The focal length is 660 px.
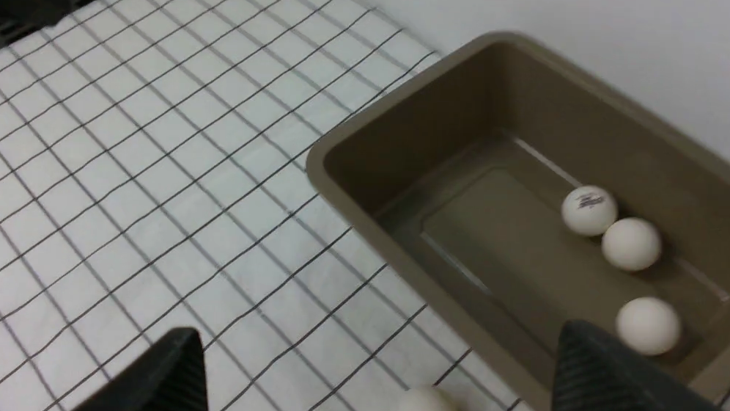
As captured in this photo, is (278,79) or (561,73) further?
(278,79)

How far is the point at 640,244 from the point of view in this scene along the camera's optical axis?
433 millimetres

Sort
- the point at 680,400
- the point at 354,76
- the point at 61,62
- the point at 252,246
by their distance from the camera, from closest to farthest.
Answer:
1. the point at 680,400
2. the point at 252,246
3. the point at 354,76
4. the point at 61,62

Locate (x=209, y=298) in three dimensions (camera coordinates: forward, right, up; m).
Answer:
(0.478, -0.112, -0.067)

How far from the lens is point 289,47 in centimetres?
59.0

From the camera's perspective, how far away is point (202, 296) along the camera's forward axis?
1.574 ft

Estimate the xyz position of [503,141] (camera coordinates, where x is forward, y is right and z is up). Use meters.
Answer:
(0.520, 0.108, 0.050)

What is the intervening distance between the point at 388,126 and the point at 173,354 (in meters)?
0.359

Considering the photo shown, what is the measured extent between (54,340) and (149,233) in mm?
101

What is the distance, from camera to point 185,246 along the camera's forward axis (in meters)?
0.505

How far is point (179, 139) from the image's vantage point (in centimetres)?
56.1

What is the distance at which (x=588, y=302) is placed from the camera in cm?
45.0

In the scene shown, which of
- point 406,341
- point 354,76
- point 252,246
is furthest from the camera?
point 354,76

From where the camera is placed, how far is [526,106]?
490mm

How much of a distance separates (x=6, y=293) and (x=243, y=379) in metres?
0.206

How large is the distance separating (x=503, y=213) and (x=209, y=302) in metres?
0.224

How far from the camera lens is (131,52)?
0.620 meters

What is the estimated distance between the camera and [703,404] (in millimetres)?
87

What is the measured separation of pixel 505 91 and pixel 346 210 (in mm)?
169

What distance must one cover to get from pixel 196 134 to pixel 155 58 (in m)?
0.104

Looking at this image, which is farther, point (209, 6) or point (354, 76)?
point (209, 6)

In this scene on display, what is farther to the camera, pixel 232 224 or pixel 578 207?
pixel 232 224

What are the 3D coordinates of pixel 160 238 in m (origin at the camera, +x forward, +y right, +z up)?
(0.512, -0.158, -0.025)
